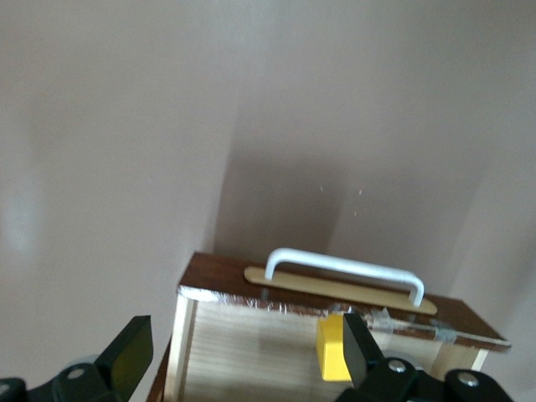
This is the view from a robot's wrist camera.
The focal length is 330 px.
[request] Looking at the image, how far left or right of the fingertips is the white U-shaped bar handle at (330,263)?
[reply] right by 0.072 meters
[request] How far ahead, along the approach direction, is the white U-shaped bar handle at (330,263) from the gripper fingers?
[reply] roughly 0.155 meters
